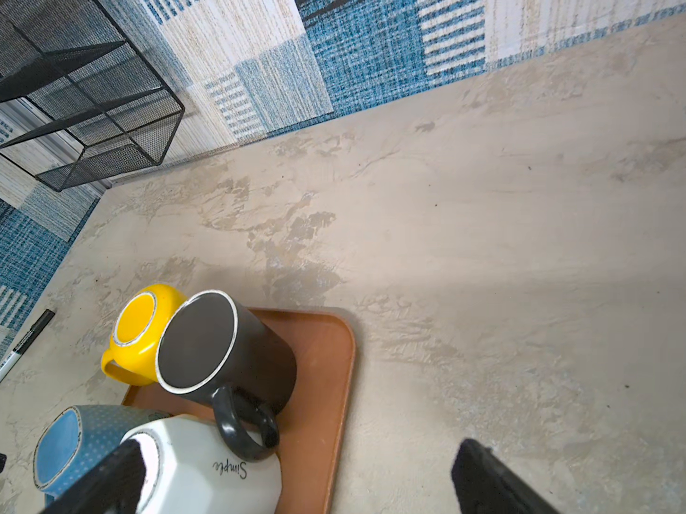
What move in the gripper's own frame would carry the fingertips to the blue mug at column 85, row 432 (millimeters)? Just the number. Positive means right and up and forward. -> (-161, -119, 108)
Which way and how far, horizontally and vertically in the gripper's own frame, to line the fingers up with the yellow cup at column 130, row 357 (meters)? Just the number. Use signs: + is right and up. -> (-0.143, -0.092)
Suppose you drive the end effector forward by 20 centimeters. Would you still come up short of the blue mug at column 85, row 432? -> no
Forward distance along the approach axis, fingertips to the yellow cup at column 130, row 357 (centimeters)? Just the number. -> 15.6
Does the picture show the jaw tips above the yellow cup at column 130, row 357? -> no
